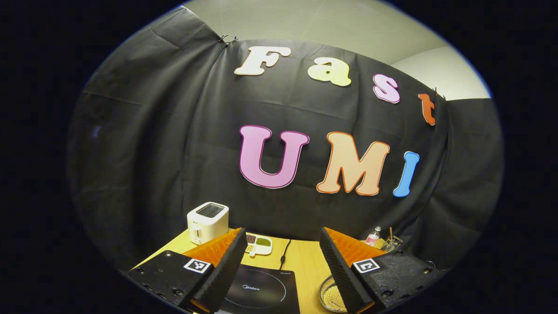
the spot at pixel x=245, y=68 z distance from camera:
67 cm
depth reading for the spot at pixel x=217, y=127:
67 cm
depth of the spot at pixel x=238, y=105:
66 cm
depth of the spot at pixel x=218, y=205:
62 cm
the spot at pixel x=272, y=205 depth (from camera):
65 cm
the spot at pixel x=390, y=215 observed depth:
61 cm
